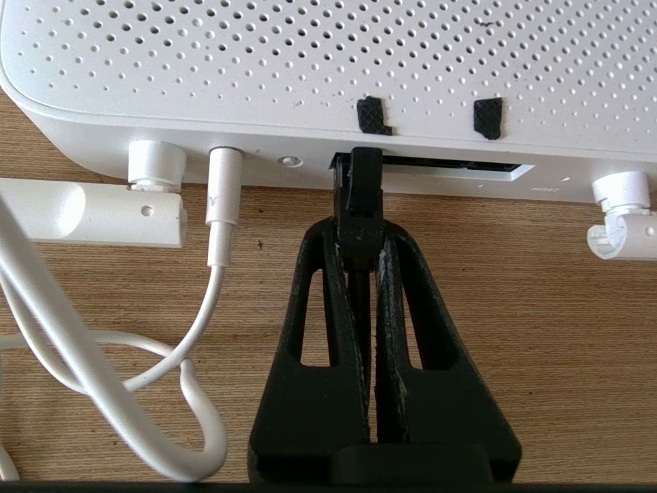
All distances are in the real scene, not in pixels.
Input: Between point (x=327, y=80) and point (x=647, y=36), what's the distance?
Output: ~99 millimetres
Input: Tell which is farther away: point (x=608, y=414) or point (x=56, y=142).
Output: Point (x=608, y=414)
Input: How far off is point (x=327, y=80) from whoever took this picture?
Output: ~112 millimetres
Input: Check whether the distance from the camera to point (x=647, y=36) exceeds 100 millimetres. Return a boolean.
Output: True
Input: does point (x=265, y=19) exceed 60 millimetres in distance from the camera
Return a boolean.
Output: True
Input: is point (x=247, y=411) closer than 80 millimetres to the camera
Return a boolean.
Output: False
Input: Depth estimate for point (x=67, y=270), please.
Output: ~128 millimetres
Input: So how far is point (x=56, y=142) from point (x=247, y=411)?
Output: ~92 millimetres
